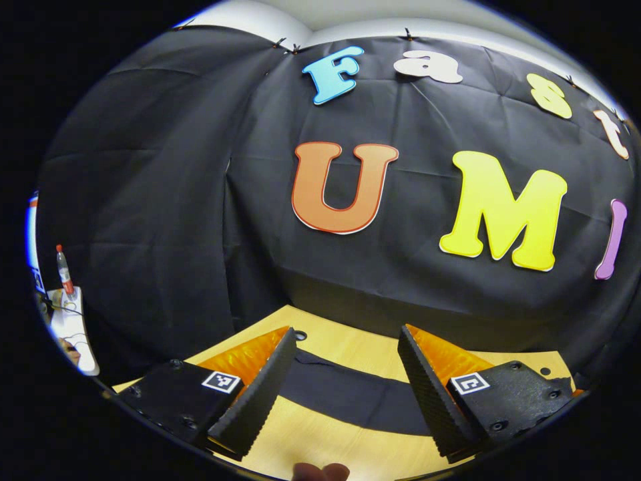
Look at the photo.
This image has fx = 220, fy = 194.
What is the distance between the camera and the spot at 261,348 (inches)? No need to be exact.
Somewhere near 4 in.

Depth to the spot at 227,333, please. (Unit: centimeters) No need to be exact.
I'd say 73 cm.

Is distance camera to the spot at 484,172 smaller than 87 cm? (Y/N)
Y

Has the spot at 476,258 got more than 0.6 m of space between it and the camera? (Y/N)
N

